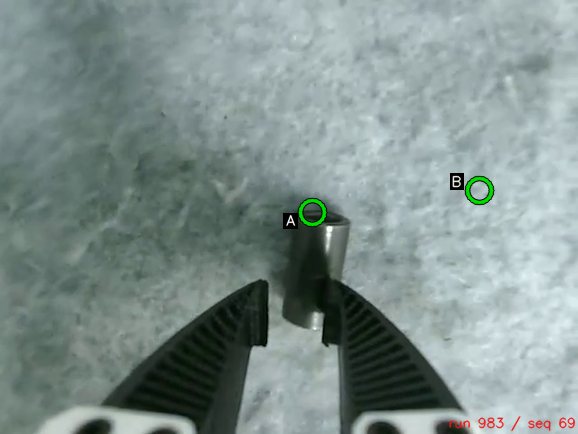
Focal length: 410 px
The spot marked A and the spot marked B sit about 2 inches from each other.
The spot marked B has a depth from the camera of 5 inches.
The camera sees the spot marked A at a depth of 5 inches.
